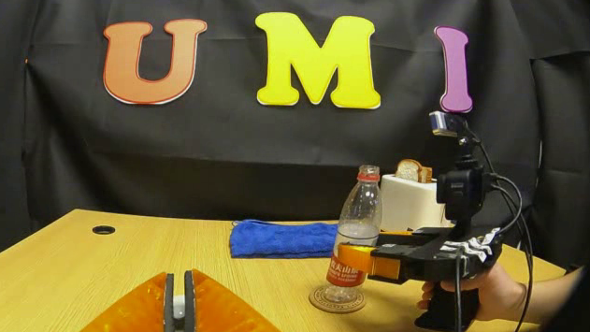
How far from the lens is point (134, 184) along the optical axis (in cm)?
70.4

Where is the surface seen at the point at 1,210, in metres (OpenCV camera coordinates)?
(-0.782, 0.164, 0.516)

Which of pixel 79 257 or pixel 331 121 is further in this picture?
pixel 331 121

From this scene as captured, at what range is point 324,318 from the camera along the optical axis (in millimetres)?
358

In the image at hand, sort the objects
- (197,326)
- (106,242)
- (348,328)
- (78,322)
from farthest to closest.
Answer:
(106,242), (348,328), (78,322), (197,326)

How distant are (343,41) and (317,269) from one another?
653mm

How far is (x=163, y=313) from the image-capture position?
97 millimetres

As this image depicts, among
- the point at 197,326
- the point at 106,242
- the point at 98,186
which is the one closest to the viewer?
the point at 197,326

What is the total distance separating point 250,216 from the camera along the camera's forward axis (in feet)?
2.54

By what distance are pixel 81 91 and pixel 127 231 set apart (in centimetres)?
48.0

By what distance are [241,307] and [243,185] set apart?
652mm

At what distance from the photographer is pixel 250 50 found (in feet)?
2.44

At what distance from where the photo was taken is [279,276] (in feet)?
1.57

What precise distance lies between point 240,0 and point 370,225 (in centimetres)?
75.8

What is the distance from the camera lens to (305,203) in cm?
79.4

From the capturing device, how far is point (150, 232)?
1.904ft

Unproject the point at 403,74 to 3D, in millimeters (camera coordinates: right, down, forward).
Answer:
(338, -283, 803)

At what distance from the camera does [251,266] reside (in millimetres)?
504

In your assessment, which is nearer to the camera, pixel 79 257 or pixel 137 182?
pixel 79 257

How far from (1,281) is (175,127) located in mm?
577

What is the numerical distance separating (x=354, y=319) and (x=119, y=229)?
52.2 cm

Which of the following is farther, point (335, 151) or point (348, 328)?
point (335, 151)

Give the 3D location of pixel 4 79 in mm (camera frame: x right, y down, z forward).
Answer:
(-784, -284, 503)
